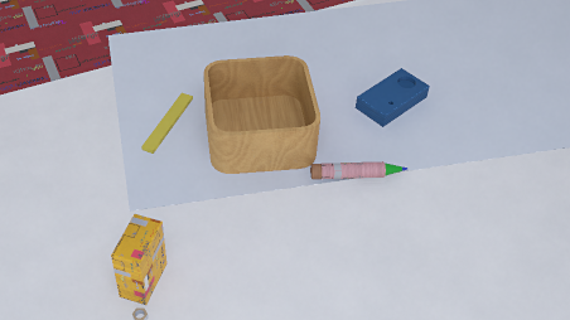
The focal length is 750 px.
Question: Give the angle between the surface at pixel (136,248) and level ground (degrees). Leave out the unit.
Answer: 0

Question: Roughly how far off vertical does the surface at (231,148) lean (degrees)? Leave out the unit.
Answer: 0

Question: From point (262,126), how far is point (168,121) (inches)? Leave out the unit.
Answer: 4.3

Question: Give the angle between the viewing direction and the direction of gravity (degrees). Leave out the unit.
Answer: 43

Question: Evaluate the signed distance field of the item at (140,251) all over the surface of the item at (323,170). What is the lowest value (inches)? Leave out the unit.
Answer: 7.2

